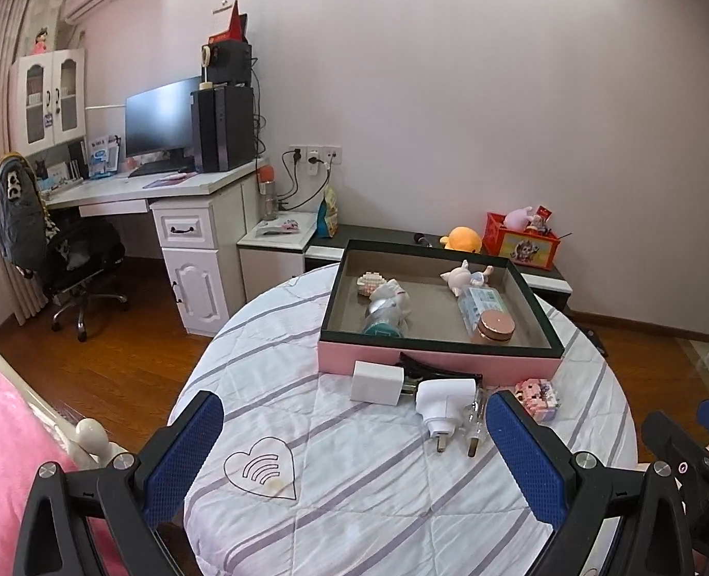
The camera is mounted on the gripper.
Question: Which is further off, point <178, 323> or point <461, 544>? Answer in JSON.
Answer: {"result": "point <178, 323>"}

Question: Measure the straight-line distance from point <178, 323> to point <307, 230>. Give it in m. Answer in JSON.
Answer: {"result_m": 0.8}

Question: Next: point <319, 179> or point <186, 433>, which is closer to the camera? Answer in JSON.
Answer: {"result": "point <186, 433>"}

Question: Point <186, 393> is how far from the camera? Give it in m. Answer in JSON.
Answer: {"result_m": 0.3}

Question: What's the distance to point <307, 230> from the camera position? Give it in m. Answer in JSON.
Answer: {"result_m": 1.4}

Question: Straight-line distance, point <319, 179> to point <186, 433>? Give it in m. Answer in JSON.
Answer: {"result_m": 1.5}

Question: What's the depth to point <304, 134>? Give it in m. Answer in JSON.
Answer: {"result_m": 1.4}

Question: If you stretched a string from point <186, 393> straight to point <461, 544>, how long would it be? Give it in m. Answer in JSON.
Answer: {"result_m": 0.3}

